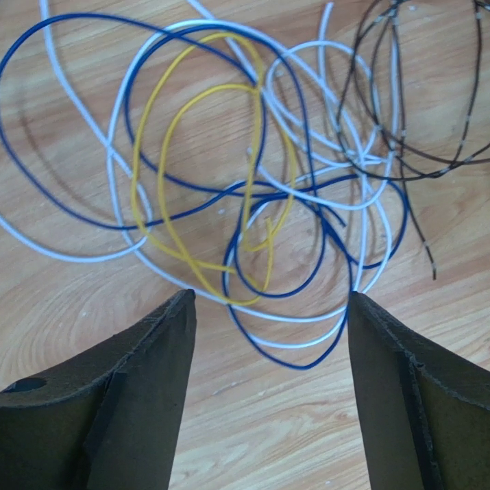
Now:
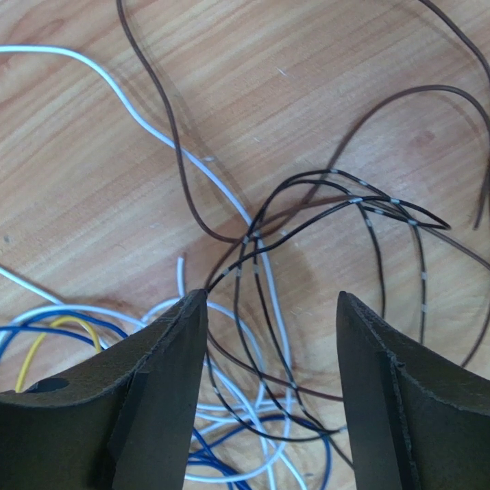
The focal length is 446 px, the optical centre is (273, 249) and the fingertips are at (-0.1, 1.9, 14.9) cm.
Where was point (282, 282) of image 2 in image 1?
[402, 52]
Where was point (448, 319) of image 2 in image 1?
out of view
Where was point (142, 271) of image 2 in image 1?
[291, 10]
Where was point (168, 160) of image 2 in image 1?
out of view
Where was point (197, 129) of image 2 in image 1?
out of view
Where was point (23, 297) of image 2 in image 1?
[180, 8]
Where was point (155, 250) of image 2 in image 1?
out of view
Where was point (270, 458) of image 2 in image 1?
[370, 201]
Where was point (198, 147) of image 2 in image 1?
out of view
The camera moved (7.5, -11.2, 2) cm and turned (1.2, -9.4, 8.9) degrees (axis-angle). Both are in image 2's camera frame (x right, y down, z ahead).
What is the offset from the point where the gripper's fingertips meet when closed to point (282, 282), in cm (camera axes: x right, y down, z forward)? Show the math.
Match in image 1: (402, 52)
Lens distortion: small
Corrected for the turn = (402, 52) rotated by (-1.2, 9.4, -8.9) degrees = (450, 28)
Parallax in y = 28 - 282 = -254 px
Pixels from centre = 28 - 249 = -221 px
Depth = (focal length * move down - pixels from centre * move ahead) / parallax = (446 * (-11.2) - (-221) * 2) / (-254) = (-4995.2 - (-442)) / (-254) = -4553.2 / (-254) = 17.9 cm
Right of the camera = (x - centre x) * depth / focal length = (282 - 273) * 17.9 / 446 = 0.4 cm
Down from the camera = (y - centre y) * depth / focal length = (282 - 249) * 17.9 / 446 = 1.3 cm
From the fingertips = (right, down, depth) - fingertips = (0.4, 1.3, 17.9) - (-0.1, 1.9, 14.9) = (0.5, -0.6, 3.0) cm
If I closed now, would that point be between the fingertips? no
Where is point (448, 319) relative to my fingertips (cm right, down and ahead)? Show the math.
Match in image 1: out of view, so can't triangulate
Estimated depth: about 18.2 cm
Right of the camera = (x - centre x) * depth / focal length = (448 - 273) * 18.2 / 446 = 7.1 cm
Down from the camera = (y - centre y) * depth / focal length = (319 - 249) * 18.2 / 446 = 2.9 cm
From the fingertips = (right, down, depth) - fingertips = (7.1, 2.9, 18.2) - (-0.1, 1.9, 14.9) = (7.2, 1.0, 3.3) cm
If I closed now, would that point be between the fingertips? no
